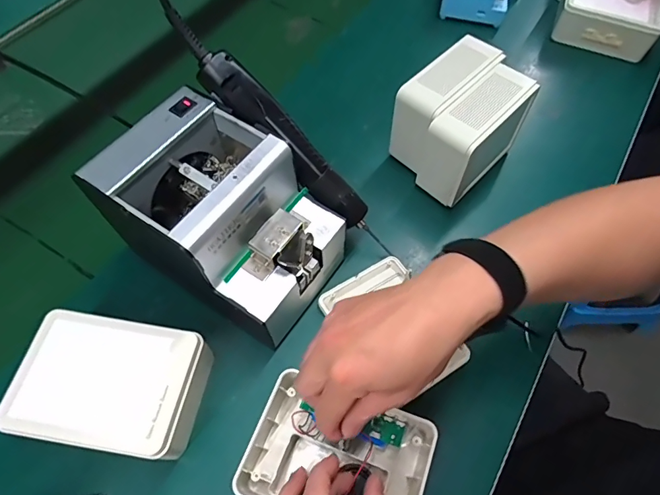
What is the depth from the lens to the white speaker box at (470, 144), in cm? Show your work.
Edge pixels: (528, 77), (420, 187)
True span across the line of sight ≈ 17.8 cm
Span in pixels = √((528 - 420)² + (187 - 77)²) = 154 px
Focal length ≈ 430 px
Distance from the camera = focal length × true span / span in pixels = 430 × 17.8 / 154 = 49.7 cm
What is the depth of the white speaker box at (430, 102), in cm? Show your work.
Edge pixels: (477, 38), (390, 155)
True span across the line of sight ≈ 17.5 cm
Span in pixels = √((477 - 390)² + (155 - 38)²) = 146 px
Distance from the camera = focal length × true span / span in pixels = 430 × 17.5 / 146 = 51.5 cm
